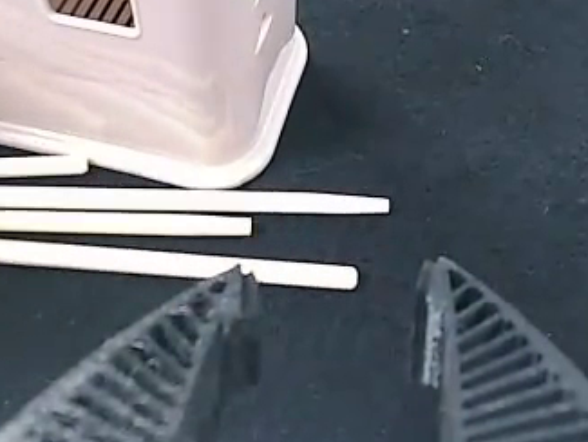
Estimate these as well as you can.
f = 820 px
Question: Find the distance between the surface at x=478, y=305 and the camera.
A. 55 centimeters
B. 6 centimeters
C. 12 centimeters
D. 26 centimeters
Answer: C

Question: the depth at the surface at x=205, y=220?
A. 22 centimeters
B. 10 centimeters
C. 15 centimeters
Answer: A

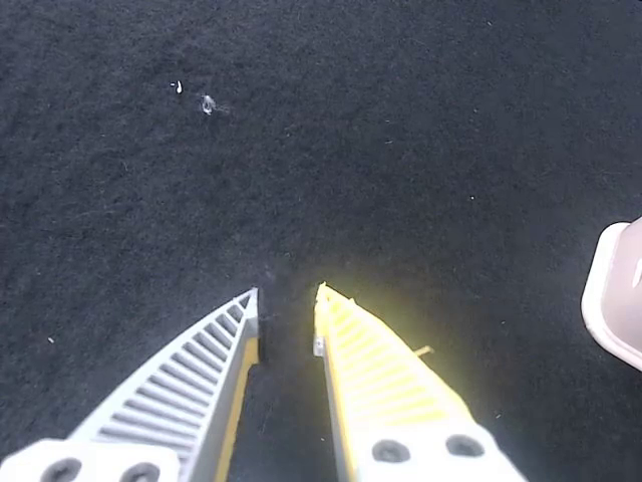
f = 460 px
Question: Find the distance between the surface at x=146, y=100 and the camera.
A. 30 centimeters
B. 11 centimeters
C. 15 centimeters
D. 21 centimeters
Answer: D

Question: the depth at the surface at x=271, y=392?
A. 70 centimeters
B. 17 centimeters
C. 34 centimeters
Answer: B

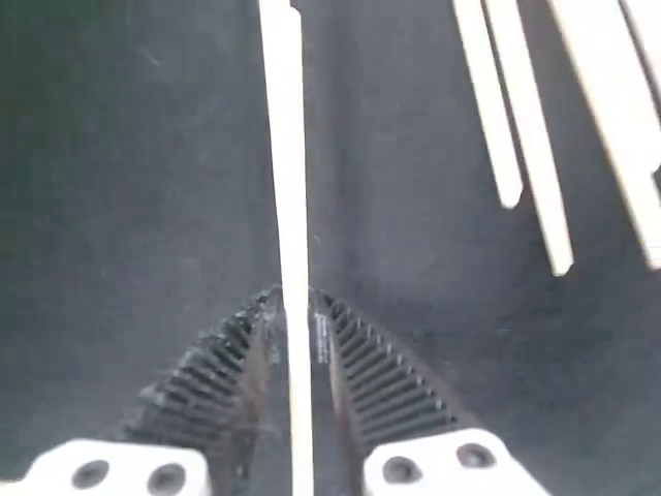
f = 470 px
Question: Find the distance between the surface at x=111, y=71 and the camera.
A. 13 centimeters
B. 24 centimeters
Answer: A

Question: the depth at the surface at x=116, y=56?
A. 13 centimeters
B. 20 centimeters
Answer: A

